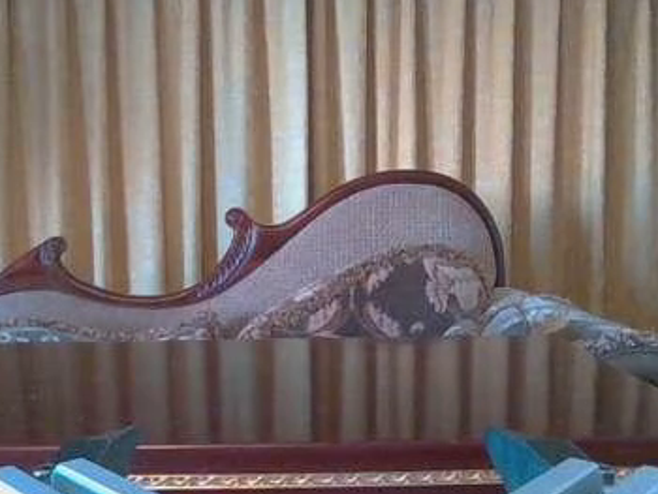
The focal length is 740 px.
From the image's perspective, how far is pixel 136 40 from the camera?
2670 millimetres

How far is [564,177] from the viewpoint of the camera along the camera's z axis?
112.90 inches

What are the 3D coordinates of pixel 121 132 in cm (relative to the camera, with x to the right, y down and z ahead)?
(-76.9, -42.5, 268.8)

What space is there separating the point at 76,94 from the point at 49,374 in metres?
2.032

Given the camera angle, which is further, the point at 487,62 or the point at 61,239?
the point at 487,62

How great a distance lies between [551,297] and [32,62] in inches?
77.83

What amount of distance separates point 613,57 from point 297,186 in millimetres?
1285

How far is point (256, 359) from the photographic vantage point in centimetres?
93.1

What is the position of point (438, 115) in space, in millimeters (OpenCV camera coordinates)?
(409, -493, 2815)

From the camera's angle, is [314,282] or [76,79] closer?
[314,282]

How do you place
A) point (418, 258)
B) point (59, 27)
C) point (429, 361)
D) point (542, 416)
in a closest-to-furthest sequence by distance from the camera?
point (542, 416) → point (429, 361) → point (418, 258) → point (59, 27)

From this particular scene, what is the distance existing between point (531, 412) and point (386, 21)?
228.2 centimetres

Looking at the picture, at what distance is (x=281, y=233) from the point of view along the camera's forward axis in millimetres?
2251

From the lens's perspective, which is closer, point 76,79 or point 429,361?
point 429,361

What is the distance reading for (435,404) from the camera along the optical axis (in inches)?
29.64

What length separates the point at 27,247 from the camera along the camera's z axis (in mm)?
2683

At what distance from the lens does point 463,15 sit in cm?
279.5

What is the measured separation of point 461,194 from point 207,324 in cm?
85.7

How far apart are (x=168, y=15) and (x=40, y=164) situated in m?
0.723

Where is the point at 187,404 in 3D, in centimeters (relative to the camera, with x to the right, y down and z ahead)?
(-14.8, 16.4, 75.1)

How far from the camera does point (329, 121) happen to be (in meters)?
2.776

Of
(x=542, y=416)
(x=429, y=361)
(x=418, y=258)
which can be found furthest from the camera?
(x=418, y=258)

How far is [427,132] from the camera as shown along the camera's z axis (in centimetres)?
281.7
